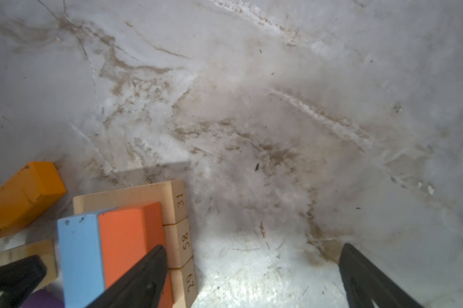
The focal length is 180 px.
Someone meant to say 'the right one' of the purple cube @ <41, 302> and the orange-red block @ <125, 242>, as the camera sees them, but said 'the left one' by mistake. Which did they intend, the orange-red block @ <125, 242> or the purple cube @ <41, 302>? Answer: the orange-red block
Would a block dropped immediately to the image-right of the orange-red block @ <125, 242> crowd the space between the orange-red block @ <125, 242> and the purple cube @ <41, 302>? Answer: no
